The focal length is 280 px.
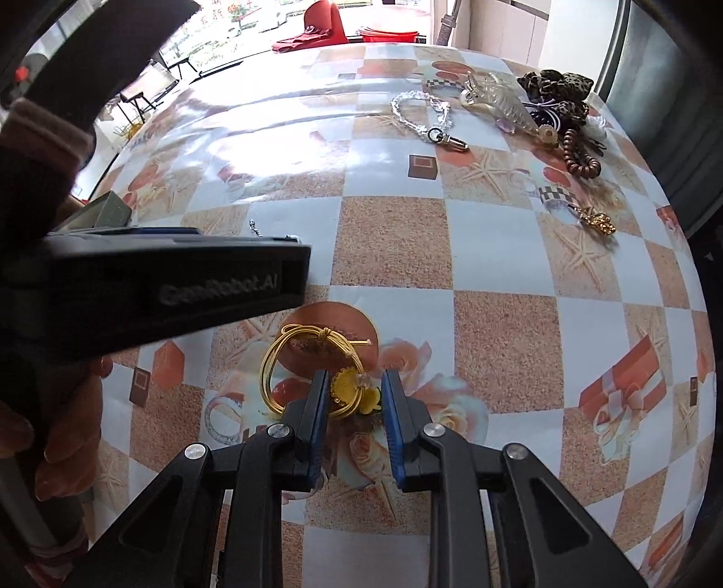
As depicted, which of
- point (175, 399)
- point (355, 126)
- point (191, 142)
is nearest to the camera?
point (175, 399)

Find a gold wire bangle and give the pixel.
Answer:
[289,357]

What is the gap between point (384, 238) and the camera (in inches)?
6.15

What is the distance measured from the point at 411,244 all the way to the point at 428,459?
116 millimetres

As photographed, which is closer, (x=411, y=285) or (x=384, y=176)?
(x=411, y=285)

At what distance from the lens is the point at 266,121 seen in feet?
0.723

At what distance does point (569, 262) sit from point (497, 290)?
0.063m

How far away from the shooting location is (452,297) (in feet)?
0.458

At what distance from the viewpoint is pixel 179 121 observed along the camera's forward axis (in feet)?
0.859

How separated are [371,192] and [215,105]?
0.282 metres

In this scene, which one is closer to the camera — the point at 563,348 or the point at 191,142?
the point at 563,348

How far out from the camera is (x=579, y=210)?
0.150 meters

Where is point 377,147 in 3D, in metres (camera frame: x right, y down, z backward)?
(0.018, -0.122, -0.185)

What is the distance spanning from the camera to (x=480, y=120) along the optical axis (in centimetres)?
19.2

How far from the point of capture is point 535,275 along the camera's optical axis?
0.138 metres

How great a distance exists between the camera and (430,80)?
0.219 m

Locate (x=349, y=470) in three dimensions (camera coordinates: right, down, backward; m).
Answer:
(-0.002, 0.076, -0.116)

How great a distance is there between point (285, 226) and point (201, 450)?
0.140 meters
